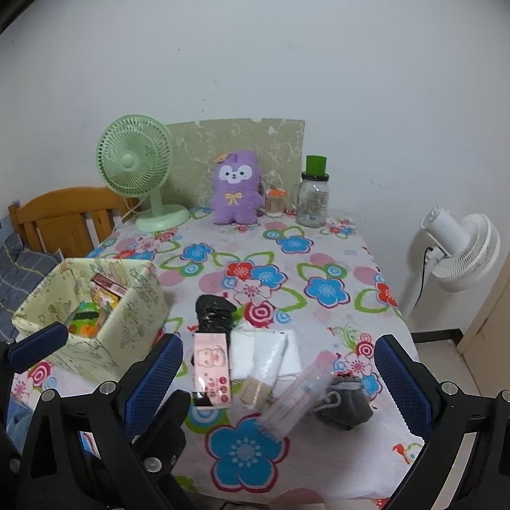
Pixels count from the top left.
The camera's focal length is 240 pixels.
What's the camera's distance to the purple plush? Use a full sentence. Looking through the camera, the purple plush is about 605 millimeters away.
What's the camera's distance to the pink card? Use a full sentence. Looking through the camera, the pink card is about 255 millimeters away.
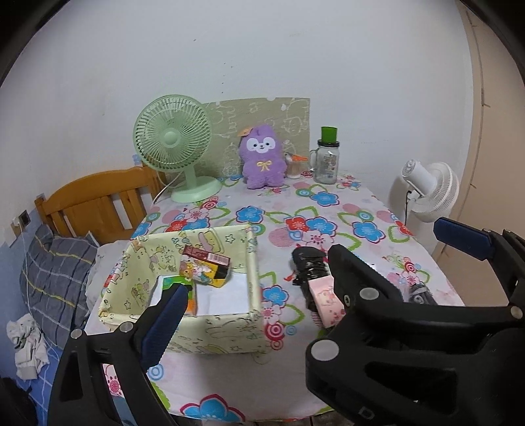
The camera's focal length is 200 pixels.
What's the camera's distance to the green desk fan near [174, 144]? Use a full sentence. Looking through the camera, the green desk fan near [174, 144] is about 436 millimeters away.
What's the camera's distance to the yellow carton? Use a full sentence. Looking through the camera, the yellow carton is about 290 millimeters away.
